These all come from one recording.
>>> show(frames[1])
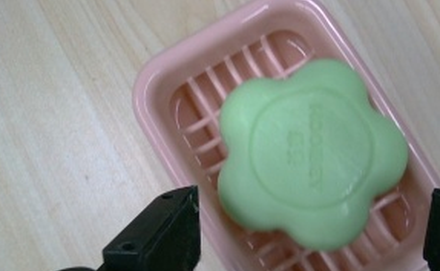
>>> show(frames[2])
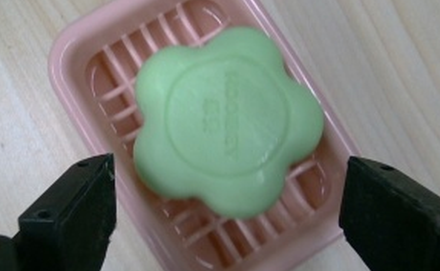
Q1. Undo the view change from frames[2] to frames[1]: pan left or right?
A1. Right

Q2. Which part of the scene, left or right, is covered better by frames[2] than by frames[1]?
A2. Right

